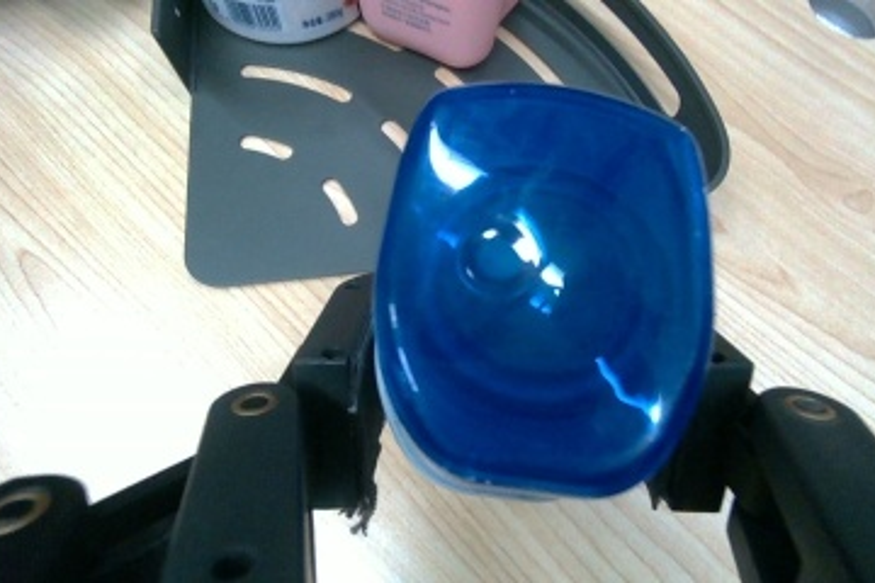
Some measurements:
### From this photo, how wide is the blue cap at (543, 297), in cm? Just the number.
4.5

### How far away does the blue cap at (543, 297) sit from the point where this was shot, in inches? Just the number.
2.8

